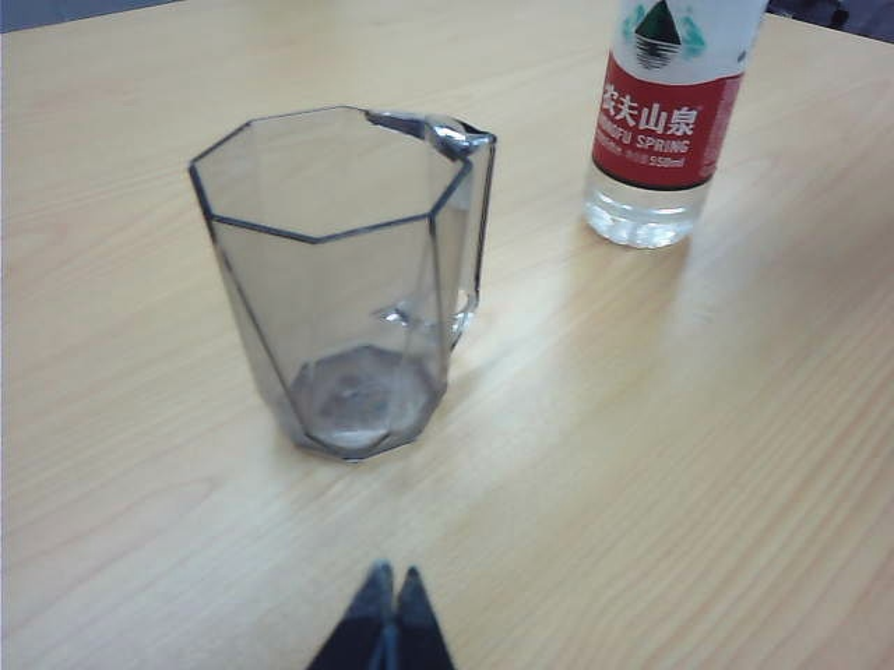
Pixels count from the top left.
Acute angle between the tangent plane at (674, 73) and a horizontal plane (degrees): 90°
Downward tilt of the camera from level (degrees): 42°
